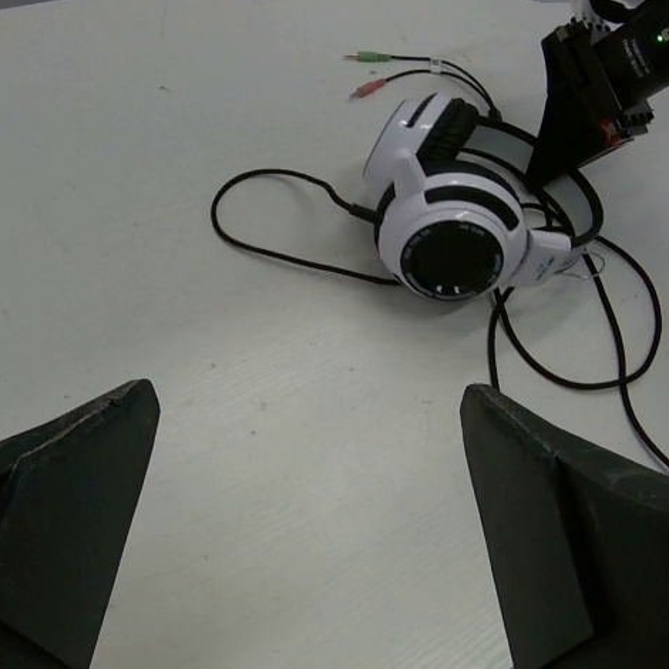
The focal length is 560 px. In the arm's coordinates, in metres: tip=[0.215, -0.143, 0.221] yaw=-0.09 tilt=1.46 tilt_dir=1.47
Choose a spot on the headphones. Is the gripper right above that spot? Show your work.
Headphones: at (456, 241)
Going straight down, the gripper lands at: (273, 554)
Gap right in the image ≈ 0.102 m
Gap up in the image ≈ 0.178 m
Image right, in the arm's axes = (cos(yaw), sin(yaw)) = (cos(-0.09), sin(-0.09)) = (0.996, -0.090)
Image up, in the arm's axes = (-sin(yaw), cos(yaw)) = (0.090, 0.996)
Move = gap right × image right + gap up × image up = 0.102 × (0.996, -0.090) + 0.178 × (0.090, 0.996) = (0.118, 0.168) m
Goal = tip + move = (0.215, -0.143) + (0.118, 0.168) = (0.333, 0.025) m
Distance to move = √(0.118² + 0.168²) = 0.205 m
Lined up (within 0.02 m)? 0.205 ≥ 0.02, so no
